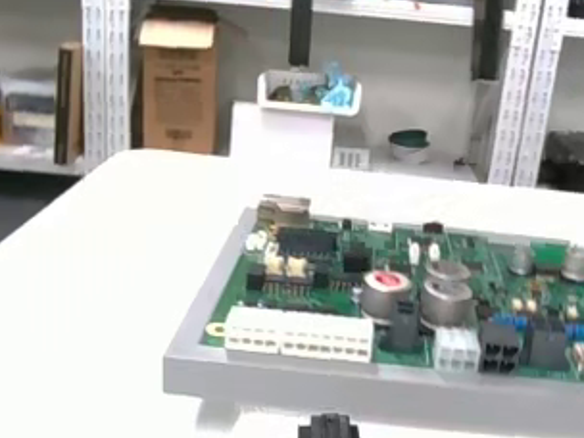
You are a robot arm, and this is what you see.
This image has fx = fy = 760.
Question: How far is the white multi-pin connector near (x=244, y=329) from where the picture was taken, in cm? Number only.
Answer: 27.6

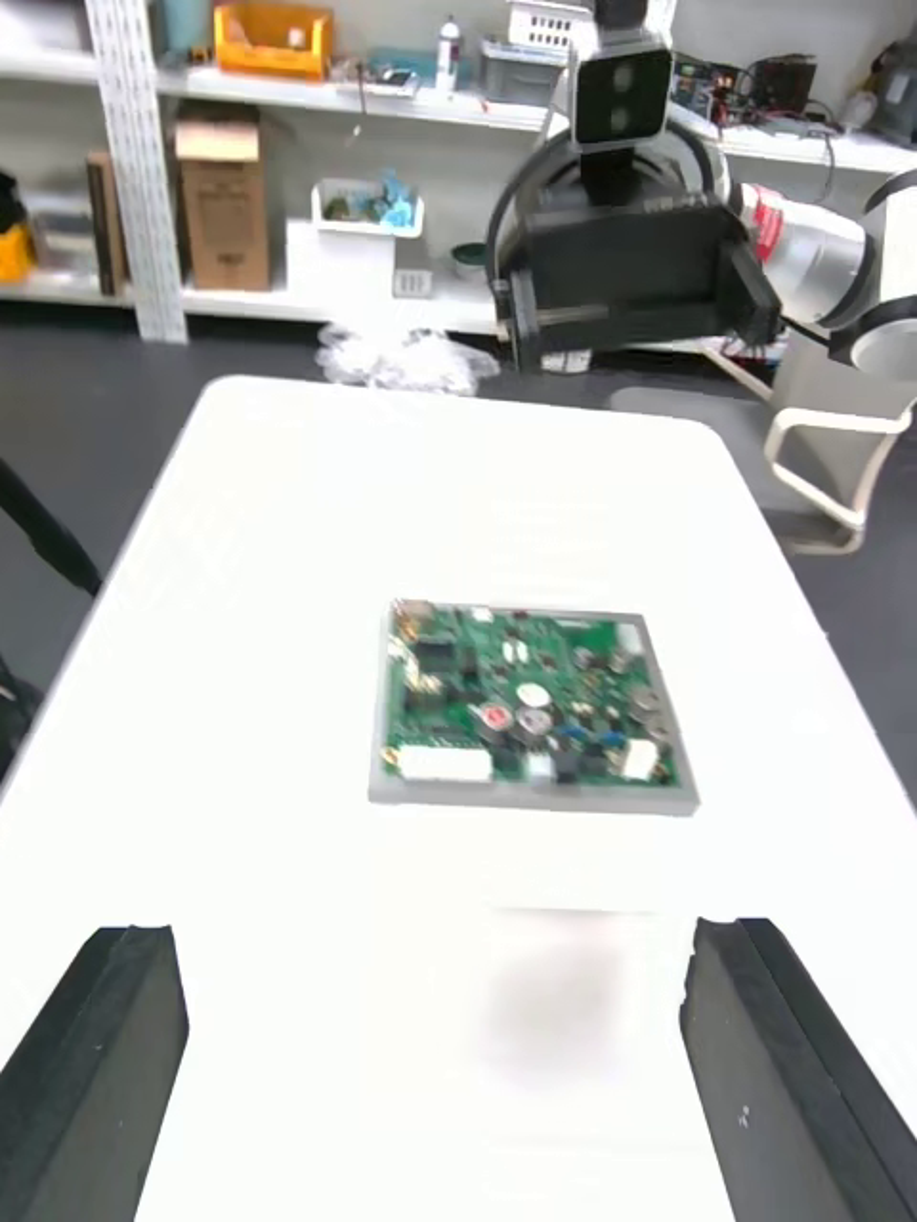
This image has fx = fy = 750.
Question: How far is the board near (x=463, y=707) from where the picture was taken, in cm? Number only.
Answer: 47.1

